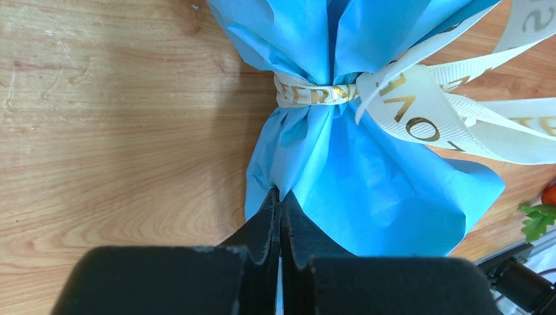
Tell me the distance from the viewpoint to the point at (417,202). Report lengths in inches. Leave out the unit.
5.2

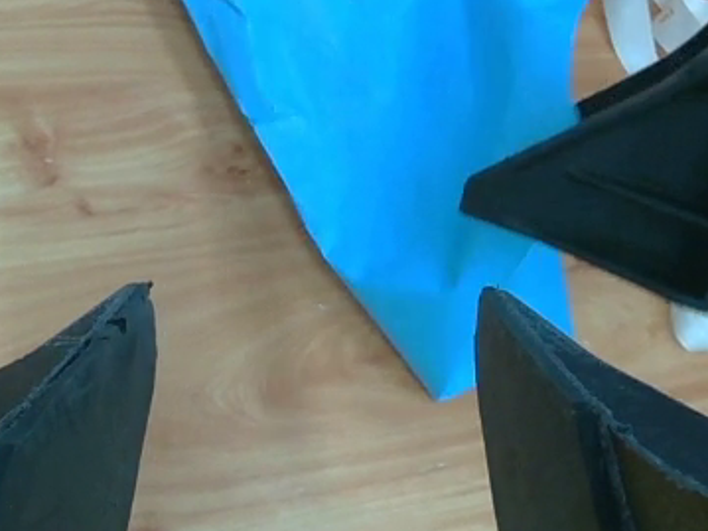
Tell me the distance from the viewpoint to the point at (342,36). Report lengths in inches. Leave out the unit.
14.7

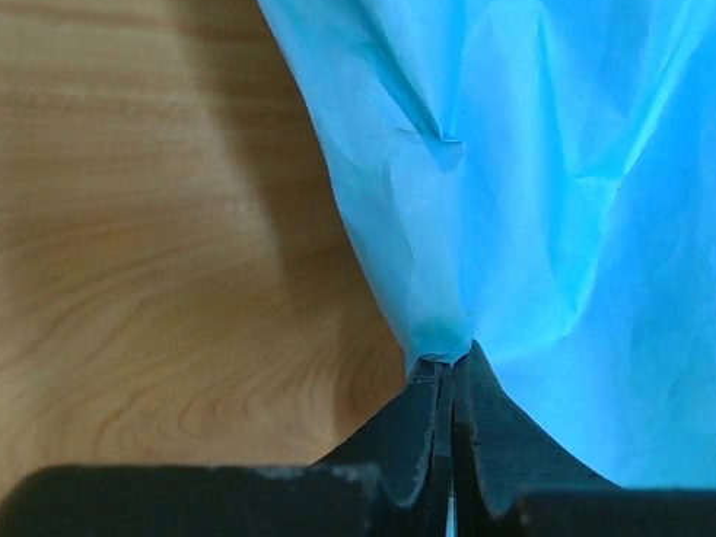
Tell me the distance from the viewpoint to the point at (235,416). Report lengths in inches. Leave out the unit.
5.7

